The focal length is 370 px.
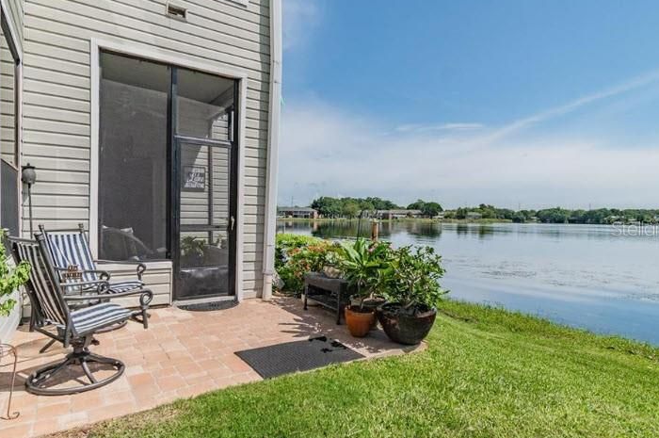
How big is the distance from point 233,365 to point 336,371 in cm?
83

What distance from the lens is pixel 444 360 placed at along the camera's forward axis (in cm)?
325

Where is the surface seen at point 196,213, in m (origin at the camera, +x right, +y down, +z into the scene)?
(-1.73, -0.07, 4.73)

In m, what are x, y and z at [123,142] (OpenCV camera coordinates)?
(-2.44, -0.90, 4.34)

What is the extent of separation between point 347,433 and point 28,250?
91.6 inches

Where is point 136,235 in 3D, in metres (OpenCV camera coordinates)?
(-2.33, 0.21, 4.41)

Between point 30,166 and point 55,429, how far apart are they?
9.45 ft

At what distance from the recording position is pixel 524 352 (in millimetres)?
3983

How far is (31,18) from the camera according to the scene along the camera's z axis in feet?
12.1

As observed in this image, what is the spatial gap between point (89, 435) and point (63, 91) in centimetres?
355

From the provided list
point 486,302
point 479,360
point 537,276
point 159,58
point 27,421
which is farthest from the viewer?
point 537,276

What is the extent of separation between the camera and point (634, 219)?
4234 centimetres

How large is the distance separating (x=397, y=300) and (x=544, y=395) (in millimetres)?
1468

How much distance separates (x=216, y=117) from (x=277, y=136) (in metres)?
0.84

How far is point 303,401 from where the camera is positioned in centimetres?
237

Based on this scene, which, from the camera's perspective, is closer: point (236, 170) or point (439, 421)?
point (439, 421)

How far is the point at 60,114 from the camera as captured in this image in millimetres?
3889

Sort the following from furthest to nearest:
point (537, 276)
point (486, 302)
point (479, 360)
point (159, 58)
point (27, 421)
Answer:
point (537, 276) > point (486, 302) > point (159, 58) > point (479, 360) > point (27, 421)

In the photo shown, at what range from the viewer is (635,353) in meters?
5.22

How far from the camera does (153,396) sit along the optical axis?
7.82ft

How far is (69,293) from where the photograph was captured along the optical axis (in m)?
3.51

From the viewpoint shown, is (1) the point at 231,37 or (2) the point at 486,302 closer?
(1) the point at 231,37

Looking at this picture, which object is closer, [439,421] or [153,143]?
[439,421]
